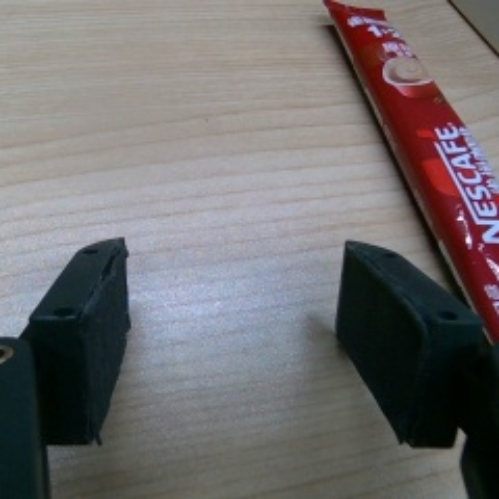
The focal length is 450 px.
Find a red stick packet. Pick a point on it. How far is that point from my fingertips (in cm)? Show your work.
Where the fingertips would meet: at (229, 279), depth ≈ 11.4 cm
Red stick packet: at (439, 159), depth ≈ 12.4 cm
Ahead = object depth − fingertip depth = 12.4 − 11.4 = 1.0 cm
Right of the fingertips ≈ 5.9 cm
Down from the fingertips ≈ -3.3 cm
Straight-line distance = √(ahead² + right² + down²) = √(1.0² + 5.9² + (-3.3)²) = 6.8 cm
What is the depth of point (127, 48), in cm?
16.4
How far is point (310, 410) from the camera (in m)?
0.102
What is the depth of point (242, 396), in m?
0.103
